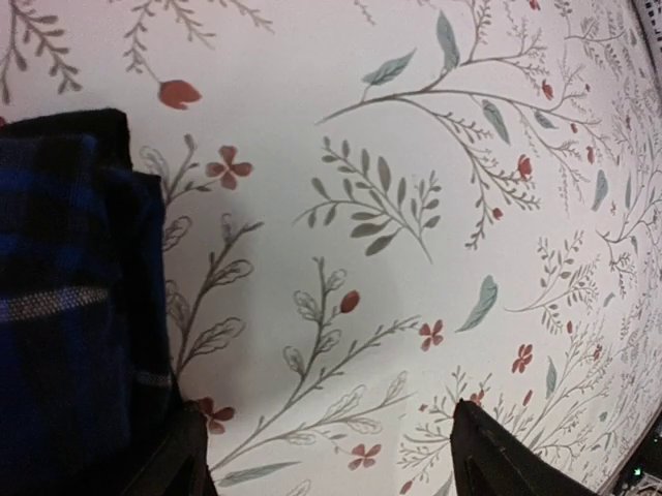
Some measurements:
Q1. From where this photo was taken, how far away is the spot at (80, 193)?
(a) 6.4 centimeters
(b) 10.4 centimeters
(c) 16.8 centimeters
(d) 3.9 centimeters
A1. a

